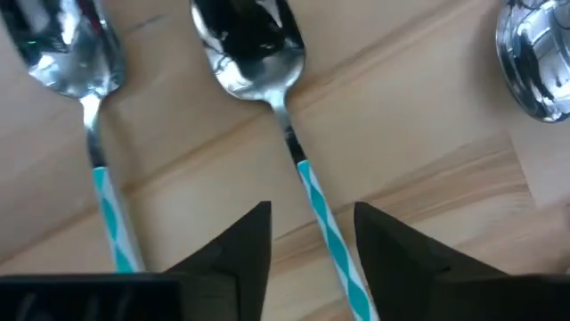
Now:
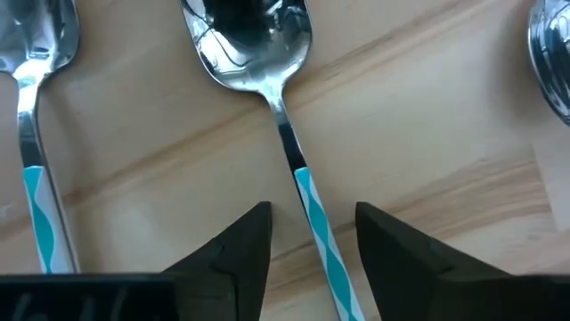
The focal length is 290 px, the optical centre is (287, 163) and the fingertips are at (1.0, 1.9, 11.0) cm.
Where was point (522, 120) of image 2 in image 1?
[496, 112]
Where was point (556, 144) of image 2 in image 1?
[529, 131]
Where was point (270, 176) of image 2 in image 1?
[277, 168]
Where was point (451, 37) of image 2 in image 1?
[431, 42]
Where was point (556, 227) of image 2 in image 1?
[534, 204]
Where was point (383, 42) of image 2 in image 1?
[370, 50]
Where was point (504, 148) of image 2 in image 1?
[482, 136]
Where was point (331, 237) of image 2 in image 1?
[331, 218]
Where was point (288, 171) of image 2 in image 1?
[291, 164]
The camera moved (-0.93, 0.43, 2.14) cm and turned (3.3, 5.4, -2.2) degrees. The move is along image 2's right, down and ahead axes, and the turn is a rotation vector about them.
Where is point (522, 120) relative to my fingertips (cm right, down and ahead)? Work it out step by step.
Same point in image 1: (496, 112)
Lens distortion: small
Without the rotation = (496, 112) rotated by (-3.3, -5.4, 2.2) degrees = (457, 139)
Shift in x = 457 - 522 = -65 px
Pixels from centre = 457 - 287 = 170 px
Depth = (focal length * move right - pixels from centre * move ahead) / shift = (290 * (-0.93) - 170 * 2.14) / (-65) = (-269.7 - 363.8) / (-65) = -633.5 / (-65) = 9.7 cm
Right of the camera = (x - centre x) * depth / focal length = (522 - 287) * 9.7 / 290 = 7.9 cm
Down from the camera = (y - centre y) * depth / focal length = (120 - 163) * 9.7 / 290 = -1.4 cm
Offset = (right, down, depth) - fingertips = (7.9, -1.4, 9.7) - (1.0, 1.9, 11.0) = (6.9, -3.3, -1.3) cm
If I closed now, would that point be between the fingertips? no
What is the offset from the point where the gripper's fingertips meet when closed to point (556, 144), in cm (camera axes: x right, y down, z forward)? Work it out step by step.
Same point in image 1: (529, 131)
Lens distortion: small
Without the rotation = (529, 131) rotated by (-3.3, -5.4, 2.2) degrees = (486, 158)
Shift in x = 486 - 556 = -70 px
Pixels from centre = 486 - 287 = 199 px
Depth = (focal length * move right - pixels from centre * move ahead) / shift = (290 * (-0.93) - 199 * 2.14) / (-70) = (-269.7 - 425.86) / (-70) = -695.56 / (-70) = 9.9 cm
Right of the camera = (x - centre x) * depth / focal length = (556 - 287) * 9.9 / 290 = 9.2 cm
Down from the camera = (y - centre y) * depth / focal length = (144 - 163) * 9.9 / 290 = -0.6 cm
Offset = (right, down, depth) - fingertips = (9.2, -0.6, 9.9) - (1.0, 1.9, 11.0) = (8.2, -2.5, -1.1) cm
If I closed now, would that point be between the fingertips? no
